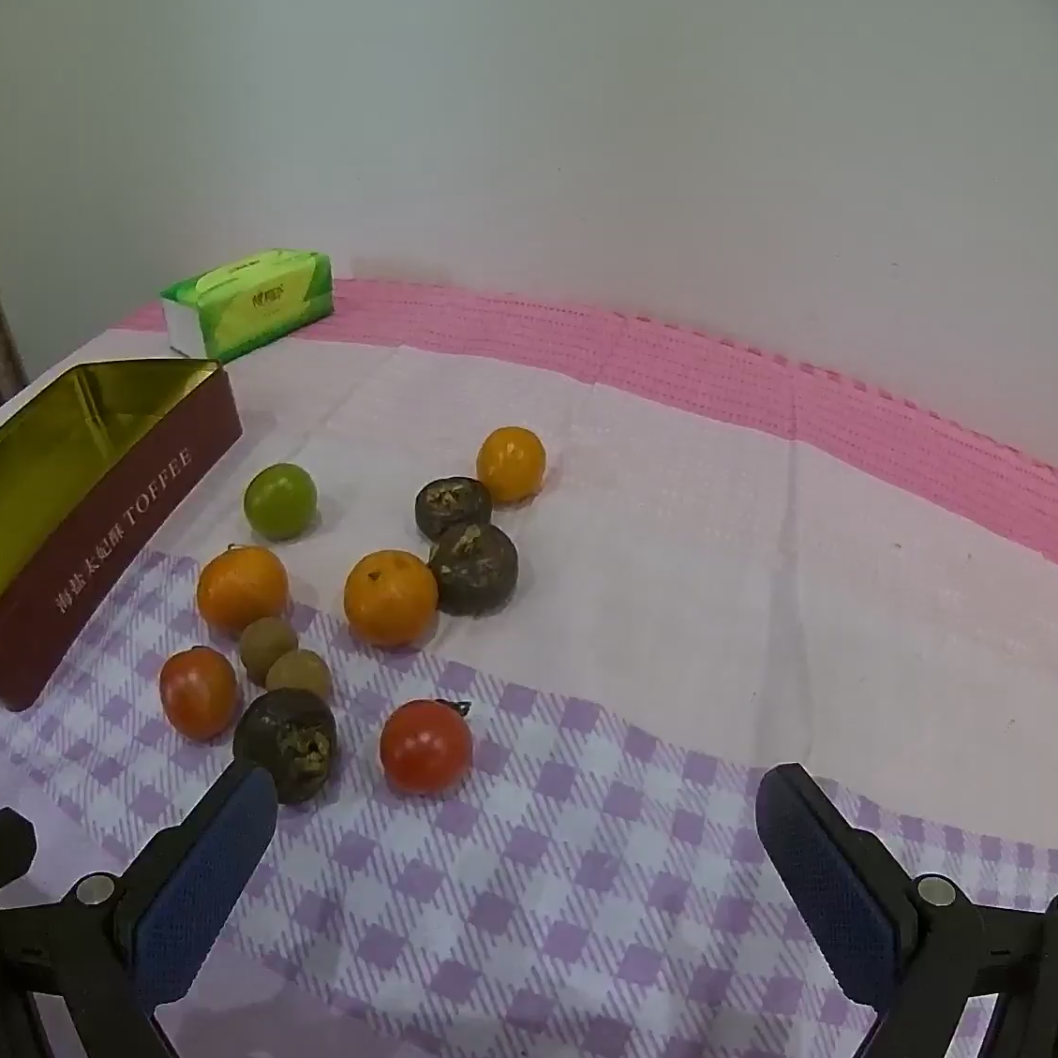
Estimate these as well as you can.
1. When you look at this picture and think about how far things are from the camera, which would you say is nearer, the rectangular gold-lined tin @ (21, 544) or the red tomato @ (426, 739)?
It's the red tomato.
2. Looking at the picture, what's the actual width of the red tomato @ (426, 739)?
The red tomato @ (426, 739): about 3.1 centimeters.
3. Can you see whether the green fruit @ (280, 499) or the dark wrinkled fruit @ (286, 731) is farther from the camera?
The green fruit, it's more distant.
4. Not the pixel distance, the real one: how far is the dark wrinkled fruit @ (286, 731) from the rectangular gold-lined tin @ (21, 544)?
Close to 26.9 centimeters.
